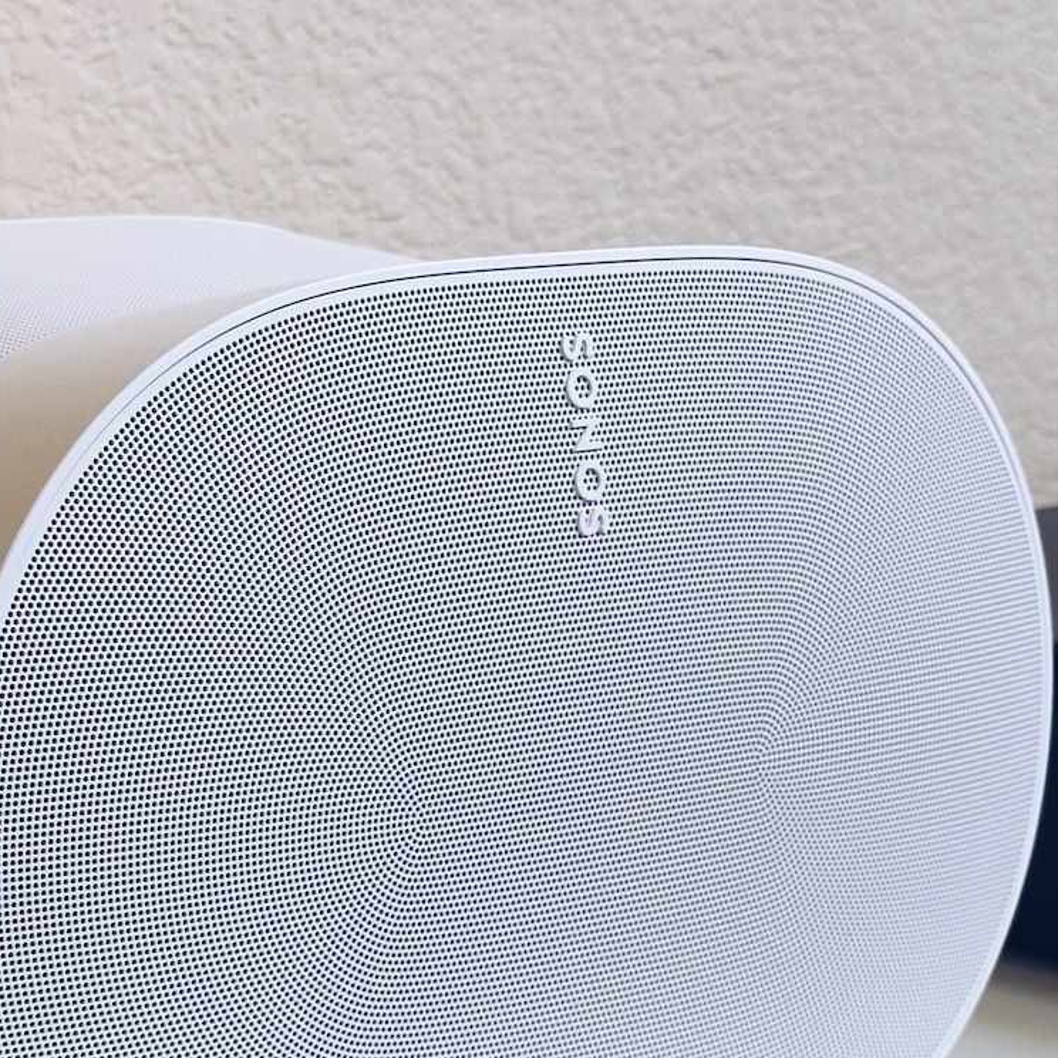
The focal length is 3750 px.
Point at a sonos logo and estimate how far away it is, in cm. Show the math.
Position in the image: (586, 430)
Endpoints: (578, 332), (597, 536)
Size in pixels = sqrt((597 - 578)**2 + (536 - 332)**2) = 205 px
Real size ~ 3.1 cm
Depth = focal length * real size / size in pixels = 3750 * 3.1 / 205 = 56.7 cm
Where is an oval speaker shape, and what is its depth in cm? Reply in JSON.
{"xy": [283, 733], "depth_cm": 54.8}
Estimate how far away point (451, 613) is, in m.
0.560
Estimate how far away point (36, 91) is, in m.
0.809
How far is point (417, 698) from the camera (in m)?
0.561
